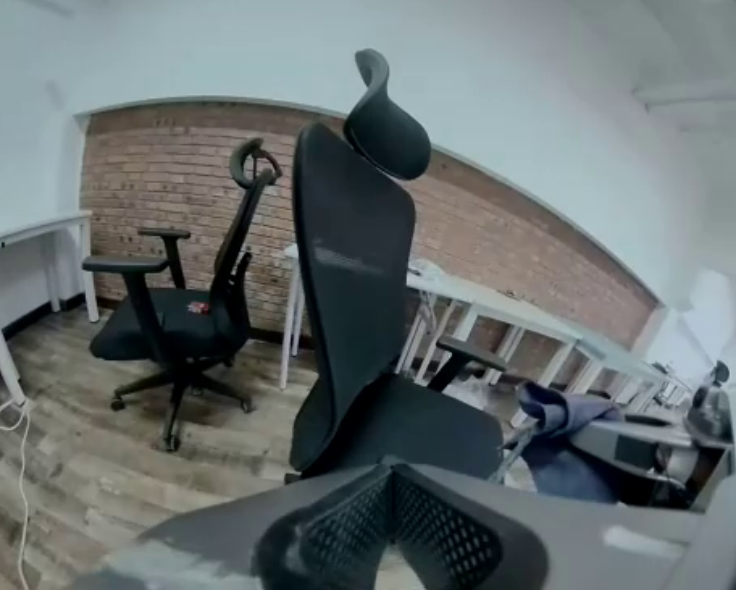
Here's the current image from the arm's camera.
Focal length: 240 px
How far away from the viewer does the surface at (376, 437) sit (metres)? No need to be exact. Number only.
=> 0.5
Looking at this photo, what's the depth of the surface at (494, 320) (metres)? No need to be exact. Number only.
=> 1.7
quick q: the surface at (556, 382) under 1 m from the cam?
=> No.
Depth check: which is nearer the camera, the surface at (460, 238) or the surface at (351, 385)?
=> surface at (351, 385)
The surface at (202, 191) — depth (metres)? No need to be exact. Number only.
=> 1.3
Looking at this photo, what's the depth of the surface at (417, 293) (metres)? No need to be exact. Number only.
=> 1.6
